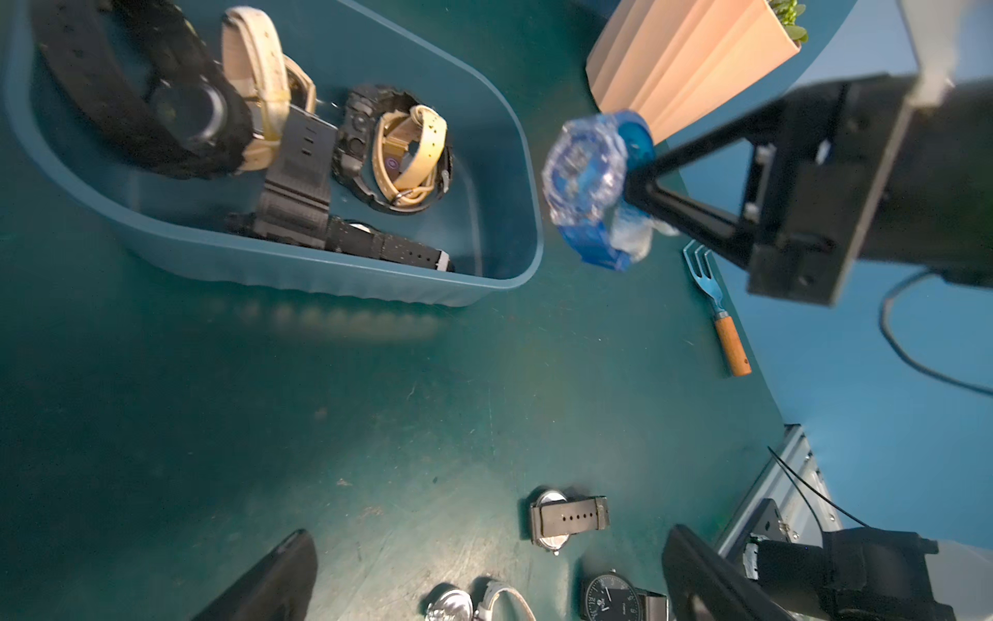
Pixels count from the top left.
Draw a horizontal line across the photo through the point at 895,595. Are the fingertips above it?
yes

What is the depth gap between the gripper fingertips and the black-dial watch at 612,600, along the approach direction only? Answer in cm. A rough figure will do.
~8 cm

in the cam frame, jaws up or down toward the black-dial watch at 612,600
down

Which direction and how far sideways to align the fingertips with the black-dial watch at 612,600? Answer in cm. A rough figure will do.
right 9 cm

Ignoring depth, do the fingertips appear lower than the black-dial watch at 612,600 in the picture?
no

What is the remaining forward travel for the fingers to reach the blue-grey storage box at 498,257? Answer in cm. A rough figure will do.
~21 cm

